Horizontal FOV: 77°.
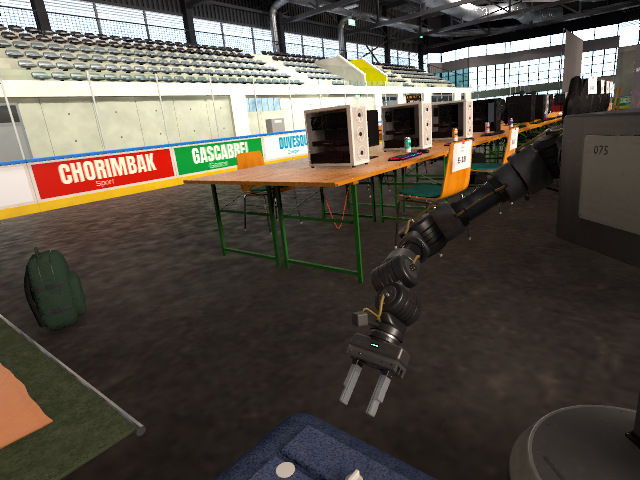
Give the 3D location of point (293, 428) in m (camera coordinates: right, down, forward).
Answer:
(-0.063, 0.450, 0.953)

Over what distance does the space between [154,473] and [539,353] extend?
1649 mm

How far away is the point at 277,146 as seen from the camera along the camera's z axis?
12.337 m

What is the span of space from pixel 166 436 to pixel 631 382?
1826mm

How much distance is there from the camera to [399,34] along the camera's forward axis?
35.473 metres

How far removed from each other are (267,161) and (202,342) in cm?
1034.7

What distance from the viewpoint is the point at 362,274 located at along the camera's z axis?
2.806 m

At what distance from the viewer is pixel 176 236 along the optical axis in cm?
466.6

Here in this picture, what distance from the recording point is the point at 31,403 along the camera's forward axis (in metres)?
1.254

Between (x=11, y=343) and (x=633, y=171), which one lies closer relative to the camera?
(x=633, y=171)

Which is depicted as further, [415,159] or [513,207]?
[513,207]

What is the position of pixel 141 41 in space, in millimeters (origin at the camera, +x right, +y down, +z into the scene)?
(-7170, -7974, 16038)

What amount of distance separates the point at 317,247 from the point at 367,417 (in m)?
2.276

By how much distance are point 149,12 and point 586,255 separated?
2095.8 cm

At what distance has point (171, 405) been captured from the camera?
1708 mm

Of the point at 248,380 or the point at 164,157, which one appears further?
the point at 164,157

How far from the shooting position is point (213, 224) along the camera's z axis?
16.737 feet

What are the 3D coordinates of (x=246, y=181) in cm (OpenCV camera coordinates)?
(-52.9, -42.1, 287.4)

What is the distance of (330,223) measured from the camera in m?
4.555

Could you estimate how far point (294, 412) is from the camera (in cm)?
159.2

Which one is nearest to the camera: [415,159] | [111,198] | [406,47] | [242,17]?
[415,159]

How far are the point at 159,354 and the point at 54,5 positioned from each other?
18.851 metres

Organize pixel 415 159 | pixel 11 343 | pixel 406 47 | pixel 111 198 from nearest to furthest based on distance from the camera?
pixel 11 343 → pixel 415 159 → pixel 111 198 → pixel 406 47
